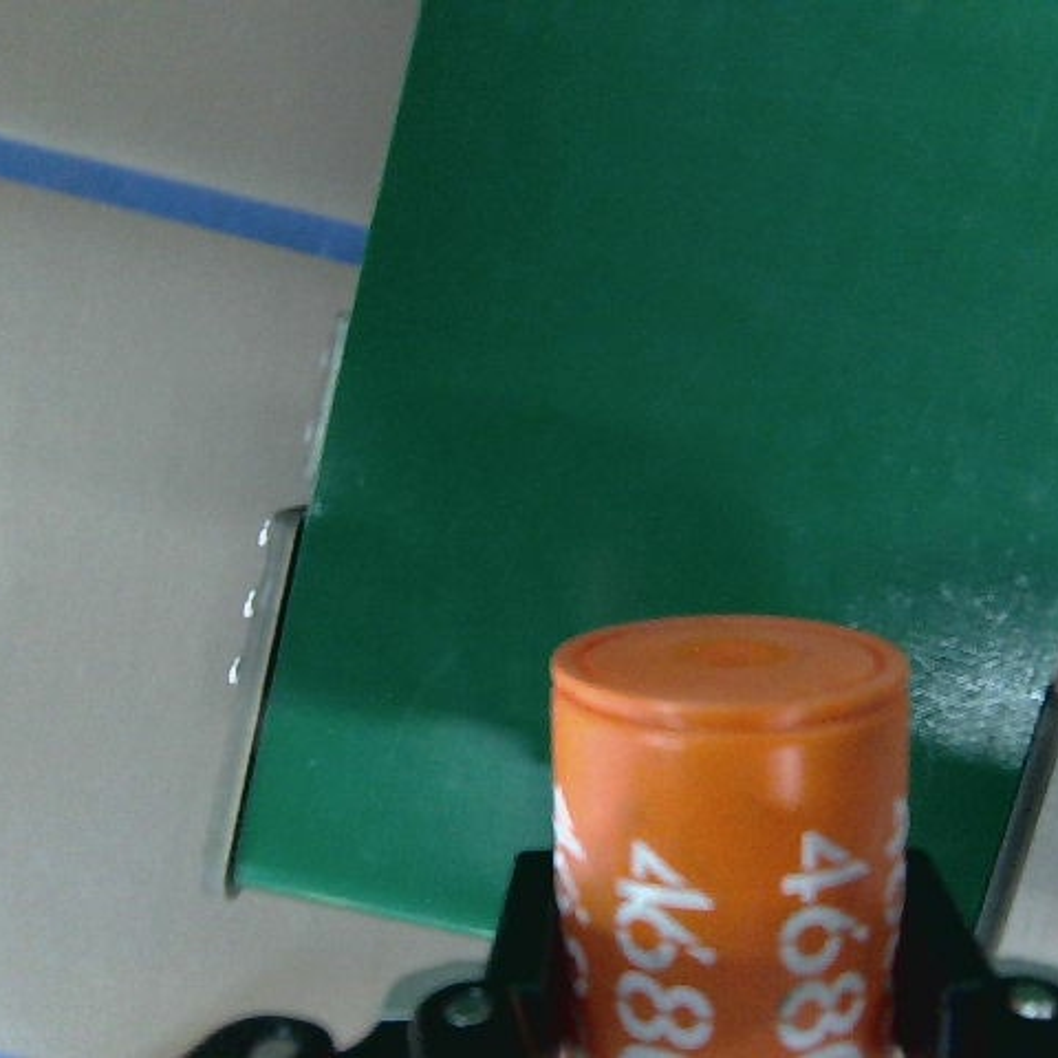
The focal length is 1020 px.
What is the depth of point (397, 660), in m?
0.197
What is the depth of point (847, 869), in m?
0.117
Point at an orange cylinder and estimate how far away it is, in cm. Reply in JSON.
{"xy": [730, 750], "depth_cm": 10.7}
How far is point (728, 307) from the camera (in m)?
0.191
